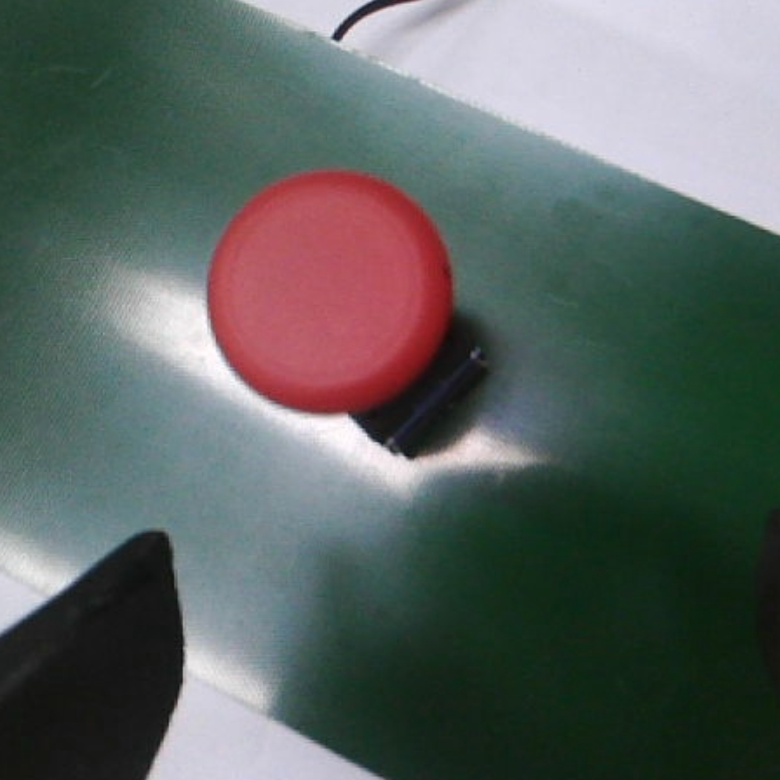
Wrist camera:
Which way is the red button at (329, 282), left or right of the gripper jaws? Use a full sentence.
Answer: Compared with the jaws, the red button at (329, 282) is off to the left.
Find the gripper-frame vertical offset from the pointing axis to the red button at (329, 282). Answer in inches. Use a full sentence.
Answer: The up/down offset of the red button at (329, 282) from the tool axis, in the gripper's own frame, is 1.5 in up.
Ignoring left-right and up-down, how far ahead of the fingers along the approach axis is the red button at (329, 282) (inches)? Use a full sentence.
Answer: The fingertips would come level with the red button at (329, 282) after a forward move of 0.9 in.
